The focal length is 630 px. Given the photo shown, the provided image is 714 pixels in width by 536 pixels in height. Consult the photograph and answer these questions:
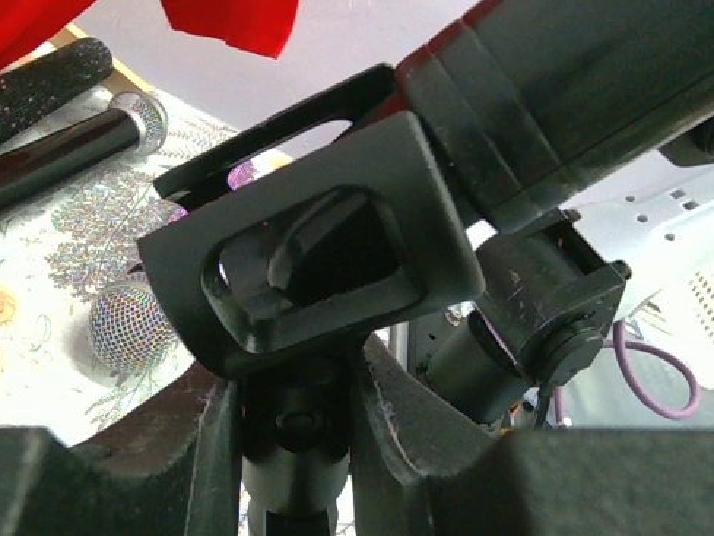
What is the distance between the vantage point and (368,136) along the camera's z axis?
0.08 meters

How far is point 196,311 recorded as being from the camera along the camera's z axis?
92 millimetres

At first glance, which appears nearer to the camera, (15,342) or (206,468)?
(206,468)

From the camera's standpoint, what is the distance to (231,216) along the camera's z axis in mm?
88

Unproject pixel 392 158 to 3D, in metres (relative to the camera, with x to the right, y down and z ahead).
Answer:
(0.004, -0.015, 0.083)

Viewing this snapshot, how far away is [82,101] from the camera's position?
50.0cm

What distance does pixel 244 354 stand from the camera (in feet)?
0.31

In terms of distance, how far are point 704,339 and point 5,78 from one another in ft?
2.40

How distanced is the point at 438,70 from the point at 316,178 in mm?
24

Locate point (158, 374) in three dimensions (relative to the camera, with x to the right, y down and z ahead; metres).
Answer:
(-0.112, 0.060, 0.348)

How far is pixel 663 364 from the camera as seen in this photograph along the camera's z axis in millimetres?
703

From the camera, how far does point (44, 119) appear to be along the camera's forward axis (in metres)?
0.46

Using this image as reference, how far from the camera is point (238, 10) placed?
16.10 inches

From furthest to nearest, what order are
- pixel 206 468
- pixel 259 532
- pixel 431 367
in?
pixel 431 367 > pixel 259 532 > pixel 206 468

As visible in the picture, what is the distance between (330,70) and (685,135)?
446 mm

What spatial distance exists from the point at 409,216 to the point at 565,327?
0.992 ft

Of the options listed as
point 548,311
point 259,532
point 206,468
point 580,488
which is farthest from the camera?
point 548,311

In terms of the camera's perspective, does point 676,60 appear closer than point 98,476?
No

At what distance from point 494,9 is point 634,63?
20 millimetres

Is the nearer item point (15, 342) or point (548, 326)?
point (15, 342)

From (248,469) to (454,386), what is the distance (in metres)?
0.32

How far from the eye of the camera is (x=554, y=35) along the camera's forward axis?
8.6 centimetres

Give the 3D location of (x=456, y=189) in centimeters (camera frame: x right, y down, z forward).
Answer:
(1.4, -1.2, 9.3)
